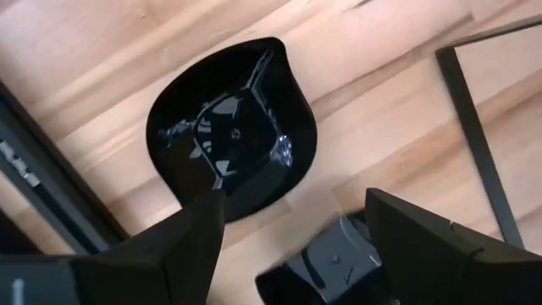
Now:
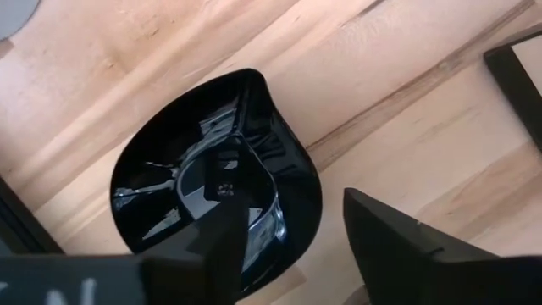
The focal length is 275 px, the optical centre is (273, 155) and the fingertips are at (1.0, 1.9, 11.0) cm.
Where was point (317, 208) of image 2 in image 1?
[314, 150]
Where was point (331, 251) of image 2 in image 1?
[313, 188]
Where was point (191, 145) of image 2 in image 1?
[214, 95]
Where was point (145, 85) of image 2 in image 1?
[175, 38]
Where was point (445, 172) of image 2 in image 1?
[399, 135]
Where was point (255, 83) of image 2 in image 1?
[276, 50]
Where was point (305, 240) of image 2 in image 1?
[299, 174]
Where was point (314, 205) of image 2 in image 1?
[313, 148]
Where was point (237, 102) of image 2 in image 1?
[260, 63]
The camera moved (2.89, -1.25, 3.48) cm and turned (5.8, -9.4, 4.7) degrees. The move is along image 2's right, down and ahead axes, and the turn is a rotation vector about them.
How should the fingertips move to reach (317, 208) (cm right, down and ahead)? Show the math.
Match in image 1: (314, 150)
Lens distortion: small
Without the rotation = (314, 150) rotated by (-5.8, 9.4, -4.7) degrees = (362, 173)
Shift in x = 362 - 317 = 45 px
Pixels from centre = 362 - 273 = 89 px
Depth = (focal length * move right - pixels from centre * move ahead) / shift = (275 * 2.89 - 89 * 3.48) / 45 = (794.75 - 309.72) / 45 = 485.03 / 45 = 10.8 cm
Right of the camera = (x - centre x) * depth / focal length = (317 - 273) * 10.8 / 275 = 1.7 cm
Down from the camera = (y - centre y) * depth / focal length = (208 - 155) * 10.8 / 275 = 2.1 cm
From the fingertips = (right, down, depth) - fingertips = (1.7, 2.1, 10.8) - (1.0, 1.9, 11.0) = (0.7, 0.2, -0.2) cm
Between the fingers? yes
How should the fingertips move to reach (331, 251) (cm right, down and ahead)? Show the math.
Match in image 1: (313, 188)
Lens distortion: small
Without the rotation = (313, 188) rotated by (-5.8, 9.4, -4.7) degrees = (366, 213)
Shift in y = 213 - 251 = -38 px
Pixels from centre = 213 - 155 = 58 px
Depth = (focal length * move down - pixels from centre * move ahead) / shift = (275 * (-1.25) - 58 * 3.48) / (-38) = (-343.75 - 201.84) / (-38) = -545.59 / (-38) = 14.4 cm
Right of the camera = (x - centre x) * depth / focal length = (331 - 273) * 14.4 / 275 = 3.0 cm
Down from the camera = (y - centre y) * depth / focal length = (251 - 155) * 14.4 / 275 = 5.0 cm
From the fingertips = (right, down, depth) - fingertips = (3.0, 5.0, 14.4) - (1.0, 1.9, 11.0) = (2.0, 3.1, 3.4) cm
Between the fingers? no
